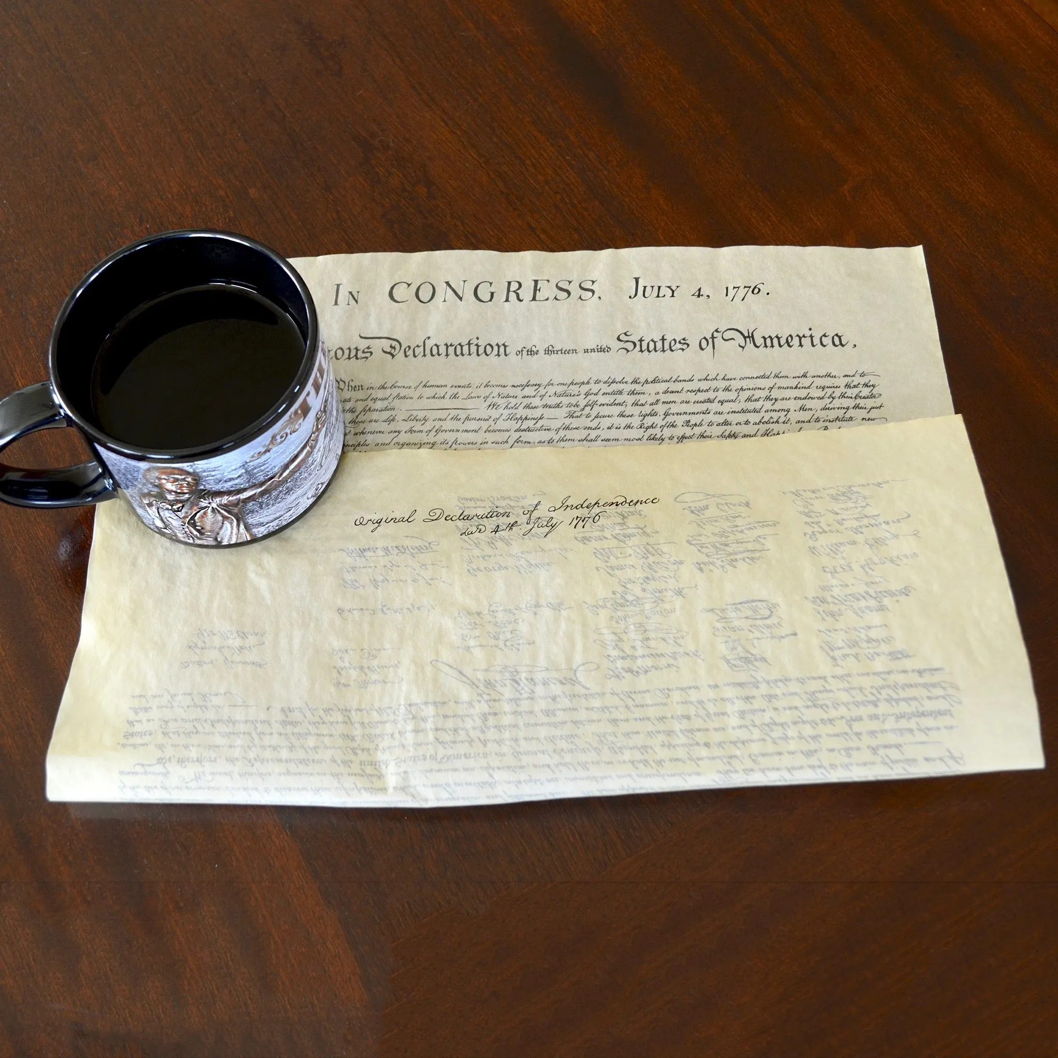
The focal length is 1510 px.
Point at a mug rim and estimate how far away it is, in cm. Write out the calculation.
Location: (223, 441)
Edge pixels: (54, 392), (316, 319)
Apparent size = √((316 - 54)² + (392 - 319)²) = 272 px
True size ≈ 8.4 cm
Distance from the camera = focal length × true size / apparent size = 1510 × 8.4 / 272 = 46.6 cm
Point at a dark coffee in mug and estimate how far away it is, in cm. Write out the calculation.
Location: (195, 366)
Edge pixels: (91, 406), (296, 326)
Apparent size = √((296 - 91)² + (406 - 326)²) = 220 px
True size ≈ 7.2 cm
Distance from the camera = focal length × true size / apparent size = 1510 × 7.2 / 220 = 49.4 cm
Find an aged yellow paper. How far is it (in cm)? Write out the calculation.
Location: (566, 632)
Edge pixels: (70, 676), (1003, 595)
Apparent size = √((1003 - 70)² + (676 - 595)²) = 937 px
True size ≈ 31.6 cm
Distance from the camera = focal length × true size / apparent size = 1510 × 31.6 / 937 = 50.9 cm
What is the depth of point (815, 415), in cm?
55.0
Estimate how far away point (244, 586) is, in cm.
51.9
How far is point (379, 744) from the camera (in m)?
0.496
